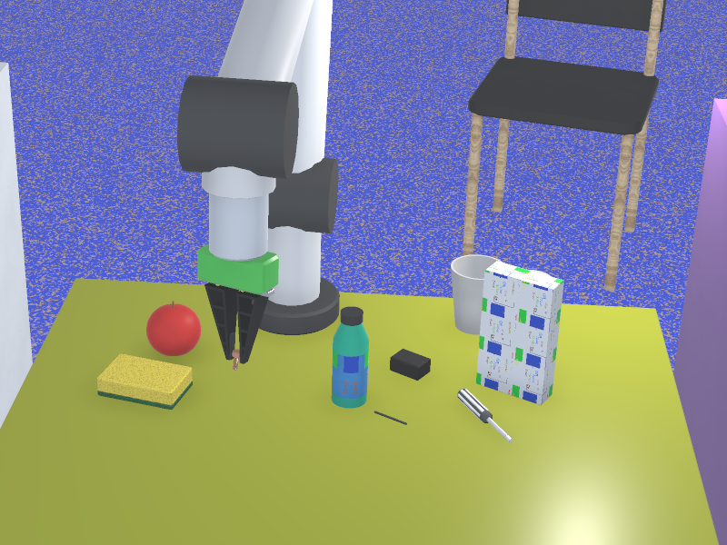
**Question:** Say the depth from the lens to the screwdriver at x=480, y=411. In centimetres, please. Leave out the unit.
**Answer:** 193

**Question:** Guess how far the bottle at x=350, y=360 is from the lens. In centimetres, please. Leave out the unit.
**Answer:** 192

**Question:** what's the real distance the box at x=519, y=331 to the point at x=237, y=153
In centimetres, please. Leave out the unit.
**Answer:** 53

